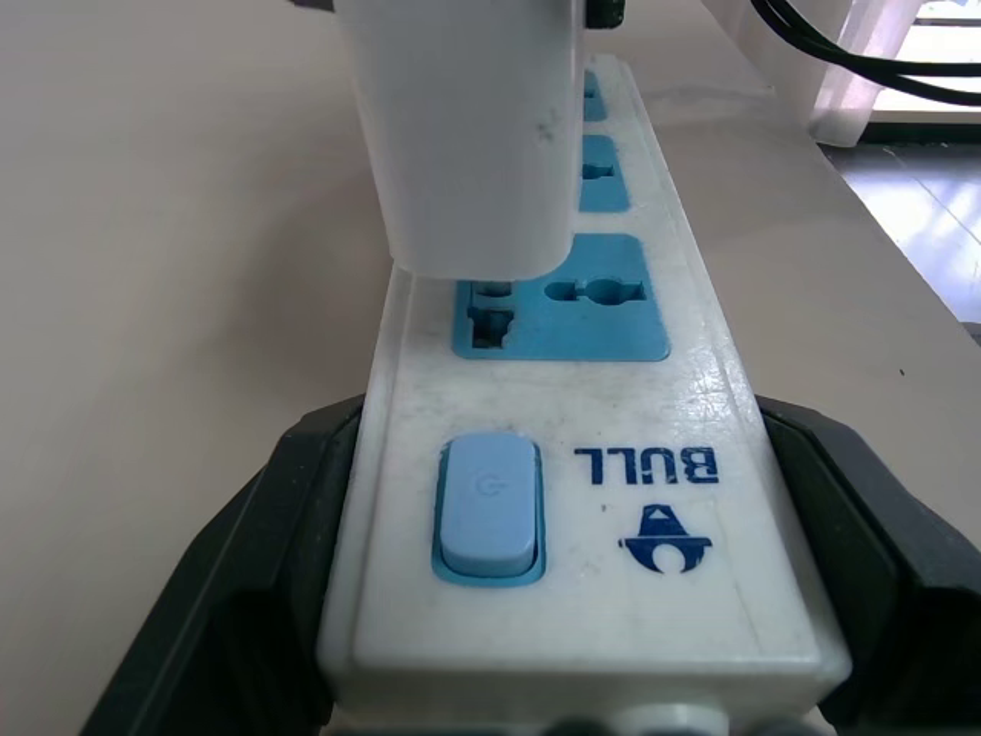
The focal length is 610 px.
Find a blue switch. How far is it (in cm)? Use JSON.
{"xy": [488, 503], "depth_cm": 7.2}
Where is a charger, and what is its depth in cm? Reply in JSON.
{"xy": [468, 138], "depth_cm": 6.5}
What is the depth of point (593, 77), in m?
0.17
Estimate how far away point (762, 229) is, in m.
0.17
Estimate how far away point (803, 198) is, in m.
0.19
